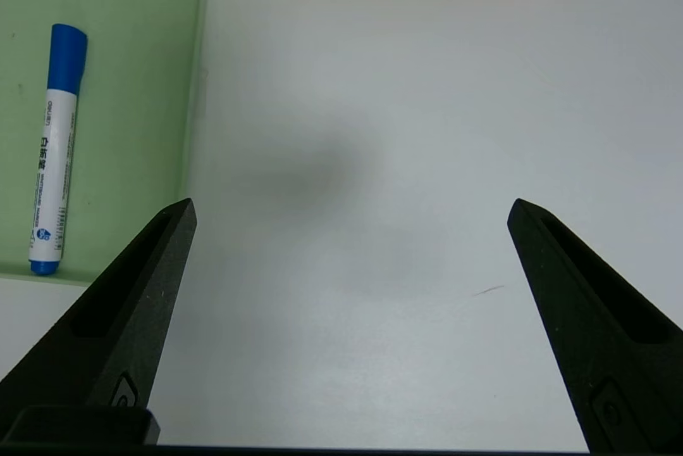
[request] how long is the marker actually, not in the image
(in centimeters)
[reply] 14.7
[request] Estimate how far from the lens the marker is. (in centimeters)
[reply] 24.0
